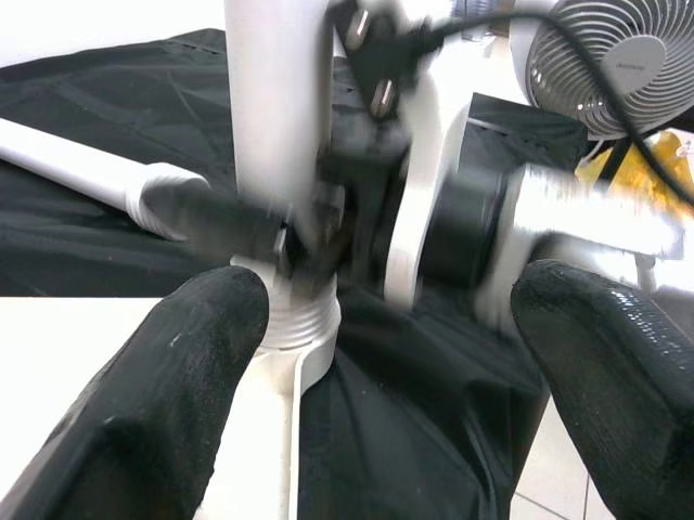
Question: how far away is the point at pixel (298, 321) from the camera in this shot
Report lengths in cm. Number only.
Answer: 18.2

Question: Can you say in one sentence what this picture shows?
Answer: Two black gripper fingers frame a blurry black and white mechanism and some white tube-like parts, with black fabric behind them.

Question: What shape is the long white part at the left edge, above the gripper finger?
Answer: It is a long, straight cylinder, like a tube.

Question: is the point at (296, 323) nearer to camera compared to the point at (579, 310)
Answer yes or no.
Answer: no

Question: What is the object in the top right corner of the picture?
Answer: An electric fan

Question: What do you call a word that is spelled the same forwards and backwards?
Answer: It is called a palindrome.

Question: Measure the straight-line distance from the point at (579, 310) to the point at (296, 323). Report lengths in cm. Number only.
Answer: 12.4

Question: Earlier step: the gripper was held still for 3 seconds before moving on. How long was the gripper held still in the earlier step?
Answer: 3 seconds

